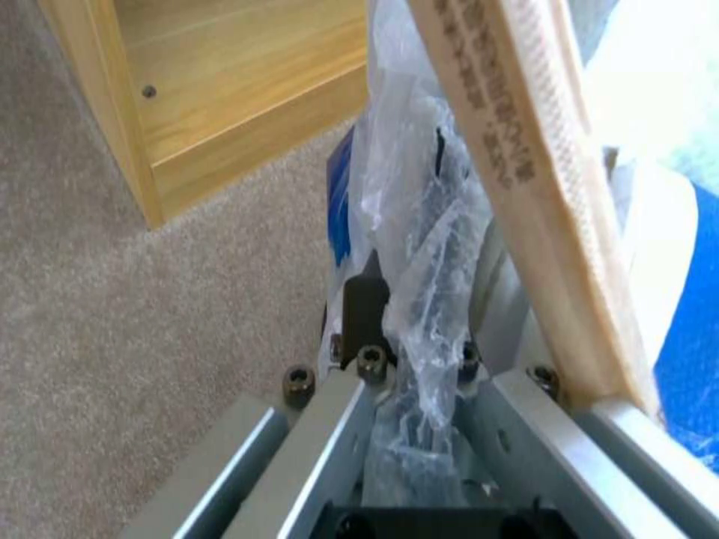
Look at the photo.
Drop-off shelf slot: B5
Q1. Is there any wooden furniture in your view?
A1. Yes, there is light wooden furniture at the top left.

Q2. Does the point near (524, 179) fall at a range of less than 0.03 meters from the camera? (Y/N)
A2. N

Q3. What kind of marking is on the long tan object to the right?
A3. Brown printed characters

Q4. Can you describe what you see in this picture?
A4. My metal gripper is next to crinkled clear plastic and a long tan object with brown printing, above a beige carpet with a light wooden piece of furniture nearby.

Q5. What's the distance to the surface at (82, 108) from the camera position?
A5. 0.477 meters

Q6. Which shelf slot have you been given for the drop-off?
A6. Slot B5

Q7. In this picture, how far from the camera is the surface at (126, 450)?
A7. 0.366 meters

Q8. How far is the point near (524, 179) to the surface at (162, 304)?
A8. 0.446 meters

